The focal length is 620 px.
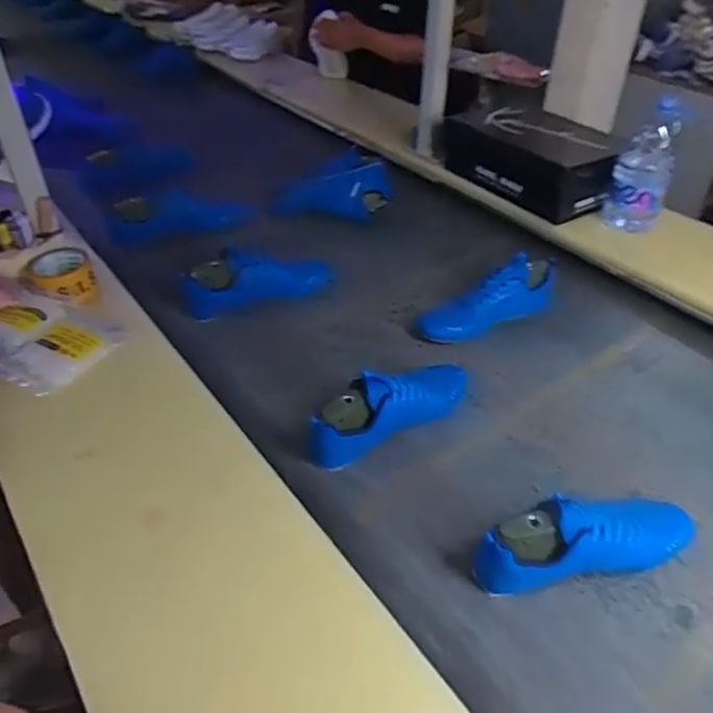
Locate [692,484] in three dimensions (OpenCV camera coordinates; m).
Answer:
(0.442, 0.168, 0.814)

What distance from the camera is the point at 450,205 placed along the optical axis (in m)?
1.363

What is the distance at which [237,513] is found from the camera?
2.310 ft

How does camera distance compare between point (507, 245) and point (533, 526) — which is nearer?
point (533, 526)

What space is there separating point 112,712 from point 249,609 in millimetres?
145

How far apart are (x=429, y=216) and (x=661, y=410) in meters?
0.646

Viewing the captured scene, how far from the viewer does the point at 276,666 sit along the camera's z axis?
57.9cm

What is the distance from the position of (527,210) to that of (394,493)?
765 mm

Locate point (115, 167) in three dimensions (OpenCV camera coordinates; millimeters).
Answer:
(-572, -449, 1469)

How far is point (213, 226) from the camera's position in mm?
1303

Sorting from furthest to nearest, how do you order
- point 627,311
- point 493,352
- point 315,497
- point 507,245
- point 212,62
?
1. point 212,62
2. point 507,245
3. point 627,311
4. point 493,352
5. point 315,497

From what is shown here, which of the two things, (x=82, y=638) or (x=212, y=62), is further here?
(x=212, y=62)

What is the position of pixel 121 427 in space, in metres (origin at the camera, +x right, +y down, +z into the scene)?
(-0.297, 0.090, 0.781)

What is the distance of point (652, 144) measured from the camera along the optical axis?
1.180 m

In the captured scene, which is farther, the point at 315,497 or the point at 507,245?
the point at 507,245

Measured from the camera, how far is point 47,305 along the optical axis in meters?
0.991

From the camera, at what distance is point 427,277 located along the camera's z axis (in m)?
1.195

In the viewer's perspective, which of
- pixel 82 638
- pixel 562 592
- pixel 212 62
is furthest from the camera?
pixel 212 62

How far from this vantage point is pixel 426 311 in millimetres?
1065

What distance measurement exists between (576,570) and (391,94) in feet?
4.929

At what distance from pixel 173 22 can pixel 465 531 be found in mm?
2570

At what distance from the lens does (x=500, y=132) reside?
1333mm

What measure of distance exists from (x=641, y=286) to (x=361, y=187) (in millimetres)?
587
